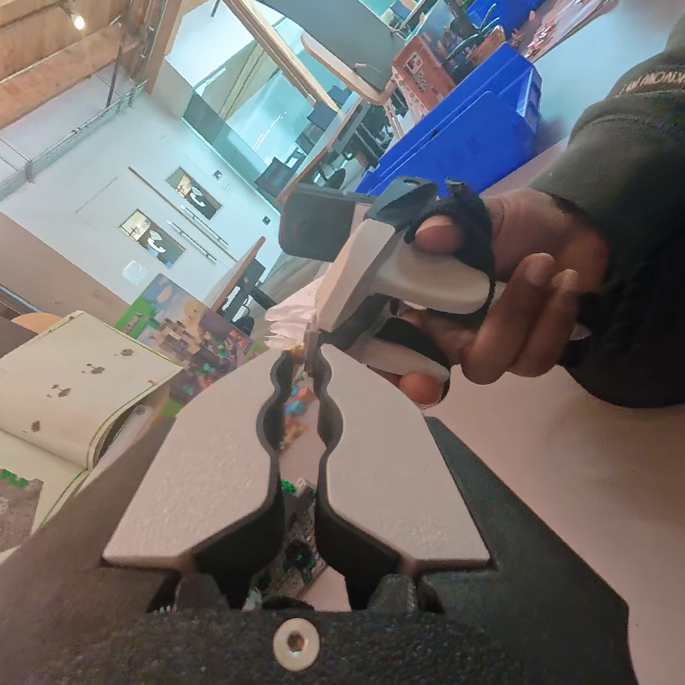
Give me the difference in range between the surface at (x=586, y=23) and the surface at (x=622, y=602), the first being farther. Use inches. Return JSON.

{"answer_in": 22.4}

Give me the difference in range between the surface at (x=61, y=404) and the surface at (x=255, y=535), the first being farther. Use inches. Return JSON.

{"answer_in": 13.3}

Give me the difference in range between the surface at (x=287, y=579) and the surface at (x=358, y=264), the first being farther. Use inches. Return JSON.

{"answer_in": 6.7}

From the camera, how far is the surface at (x=40, y=523) (inches)? Return JSON.

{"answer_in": 13.9}

Distance from the surface at (x=255, y=535) to the surface at (x=358, y=264) (inches)? Return JSON.

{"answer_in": 4.0}

